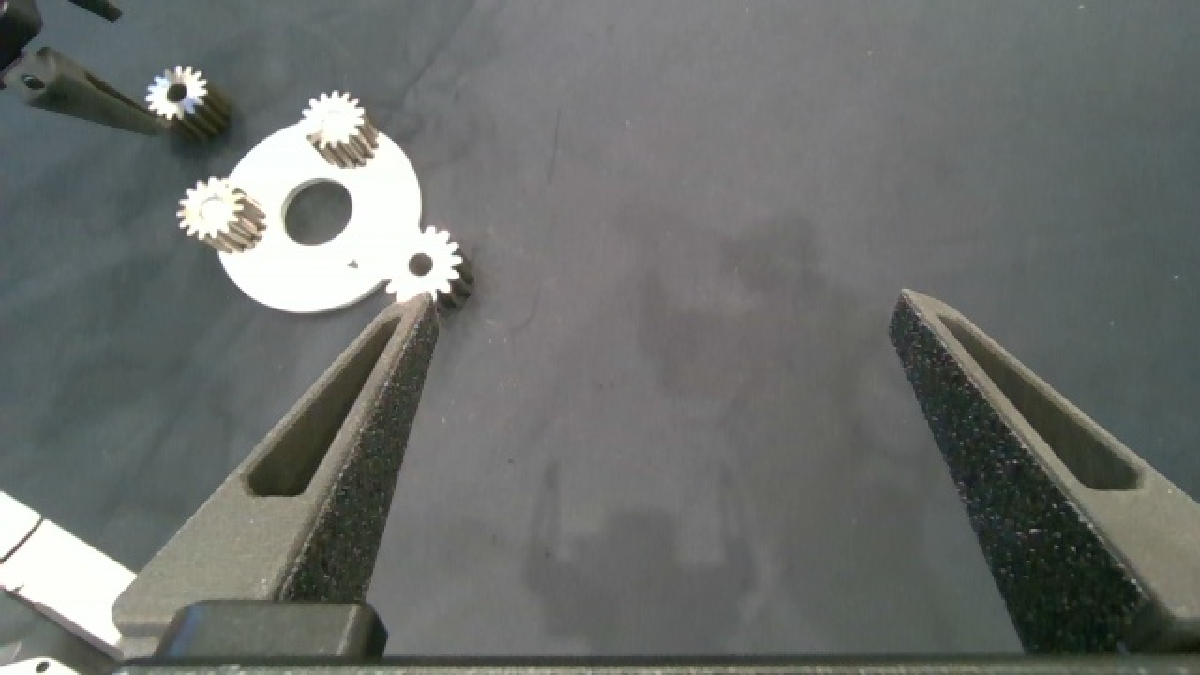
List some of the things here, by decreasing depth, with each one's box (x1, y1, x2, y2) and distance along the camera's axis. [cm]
- metal gear: [146, 66, 231, 141], 42.1 cm
- white round plate: [219, 126, 422, 313], 39.9 cm
- metal gear: [302, 92, 379, 169], 39.5 cm
- metal gear: [178, 178, 266, 253], 38.1 cm
- metal gear: [386, 227, 474, 309], 38.0 cm

